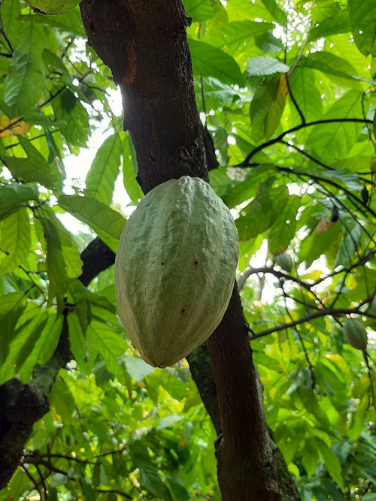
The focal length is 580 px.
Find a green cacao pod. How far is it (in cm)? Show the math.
Pixel: (175, 269)
Edges: (159, 365), (192, 177)
Size in the image = sqrt((192 - 159)**2 + (365 - 177)**2) = 191 px
Actual size ~ 17.0 cm
Depth = focal length * actual size / size in the image = 580 * 17.0 / 191 = 51.6 cm
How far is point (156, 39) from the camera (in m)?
0.558
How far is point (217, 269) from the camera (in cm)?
52.3
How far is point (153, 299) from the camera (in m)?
0.496
